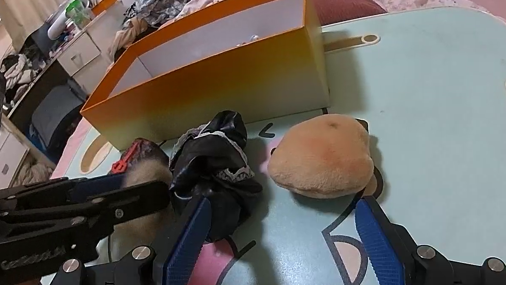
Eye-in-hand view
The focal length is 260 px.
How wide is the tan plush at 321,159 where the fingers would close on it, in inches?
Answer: ~2.0 in
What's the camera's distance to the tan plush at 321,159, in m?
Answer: ~0.125 m
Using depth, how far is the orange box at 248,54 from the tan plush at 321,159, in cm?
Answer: ~7.7 cm
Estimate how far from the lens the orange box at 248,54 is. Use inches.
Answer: ~6.0 in
